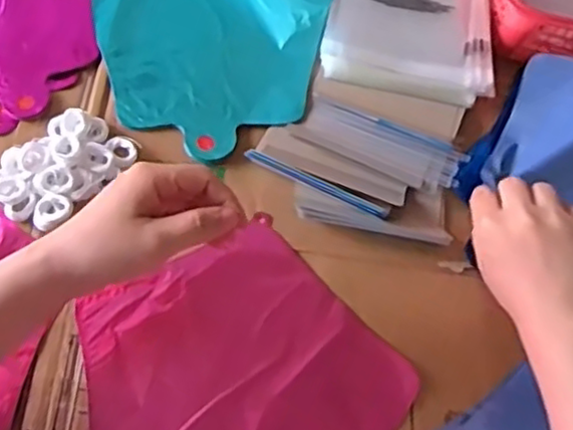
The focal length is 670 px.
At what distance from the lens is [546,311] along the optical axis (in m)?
0.50

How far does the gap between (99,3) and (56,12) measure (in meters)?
0.04

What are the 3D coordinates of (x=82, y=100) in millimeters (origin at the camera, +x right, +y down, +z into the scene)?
(-185, -103, 588)

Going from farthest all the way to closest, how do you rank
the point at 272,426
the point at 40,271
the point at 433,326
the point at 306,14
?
the point at 306,14 → the point at 433,326 → the point at 272,426 → the point at 40,271

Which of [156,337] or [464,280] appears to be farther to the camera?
[464,280]

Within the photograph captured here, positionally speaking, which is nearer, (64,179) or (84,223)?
(84,223)

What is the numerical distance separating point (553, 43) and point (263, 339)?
0.36 meters

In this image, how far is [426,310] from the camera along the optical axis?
0.56 metres

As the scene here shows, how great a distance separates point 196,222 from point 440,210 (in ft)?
0.87

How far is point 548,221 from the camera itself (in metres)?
0.51

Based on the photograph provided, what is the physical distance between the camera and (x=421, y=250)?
576mm

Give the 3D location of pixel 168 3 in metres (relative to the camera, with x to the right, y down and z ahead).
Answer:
(-0.116, -0.210, 0.648)

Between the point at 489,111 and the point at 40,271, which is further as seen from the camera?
the point at 489,111

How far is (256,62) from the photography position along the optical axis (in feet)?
2.05

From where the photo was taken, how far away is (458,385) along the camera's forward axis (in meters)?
0.54

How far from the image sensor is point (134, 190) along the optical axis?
37.4 cm

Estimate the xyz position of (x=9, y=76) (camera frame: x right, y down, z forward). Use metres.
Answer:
(-0.256, -0.127, 0.582)

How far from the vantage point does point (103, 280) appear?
0.38m

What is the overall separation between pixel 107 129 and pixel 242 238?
0.15 m

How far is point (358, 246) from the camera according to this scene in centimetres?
56.9

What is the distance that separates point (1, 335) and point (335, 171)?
1.018 feet

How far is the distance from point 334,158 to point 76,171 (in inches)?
8.50

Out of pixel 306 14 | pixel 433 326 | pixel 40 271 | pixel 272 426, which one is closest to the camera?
pixel 40 271
